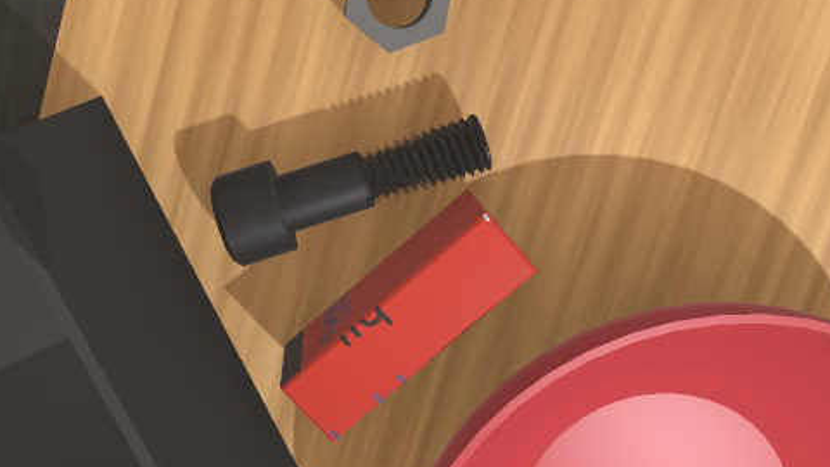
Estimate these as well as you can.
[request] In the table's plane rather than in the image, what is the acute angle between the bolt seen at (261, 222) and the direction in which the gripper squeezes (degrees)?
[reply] 18
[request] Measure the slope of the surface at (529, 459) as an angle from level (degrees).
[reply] 24
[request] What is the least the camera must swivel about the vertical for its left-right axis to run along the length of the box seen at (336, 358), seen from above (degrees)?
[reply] 41
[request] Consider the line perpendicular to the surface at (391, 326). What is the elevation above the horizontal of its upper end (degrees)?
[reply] 90
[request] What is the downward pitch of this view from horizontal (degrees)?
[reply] 73
